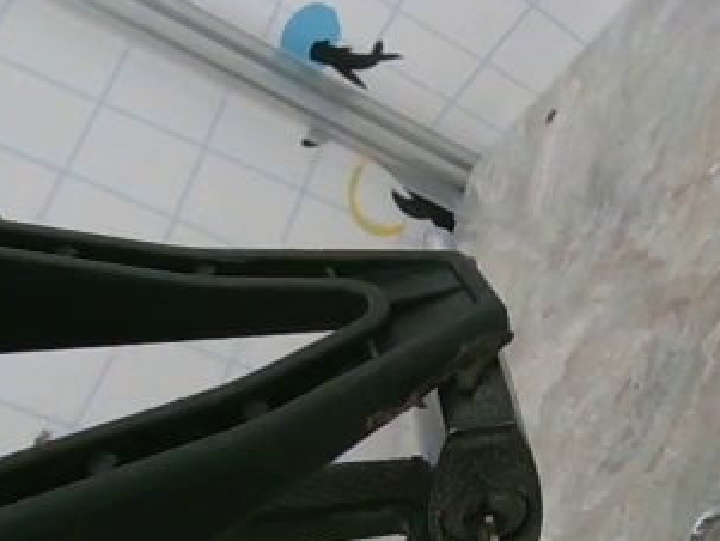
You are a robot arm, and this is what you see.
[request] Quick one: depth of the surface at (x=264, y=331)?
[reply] 112mm, roughly.
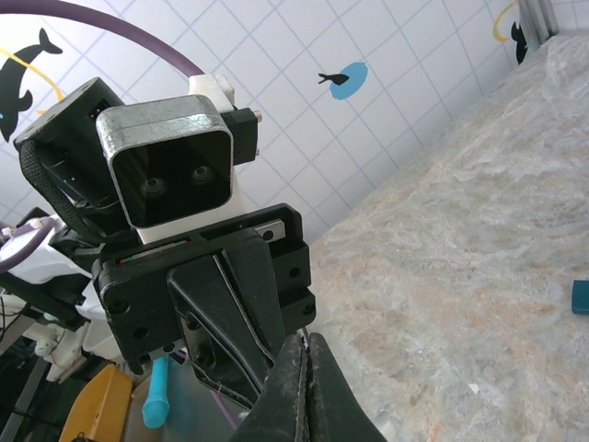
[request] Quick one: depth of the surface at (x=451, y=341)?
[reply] 443mm, roughly.
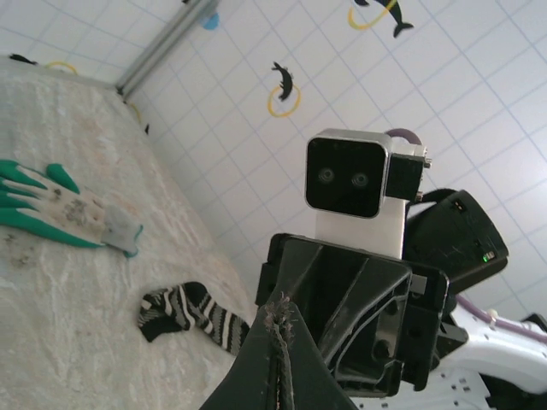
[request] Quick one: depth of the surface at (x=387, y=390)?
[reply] 161mm, roughly.
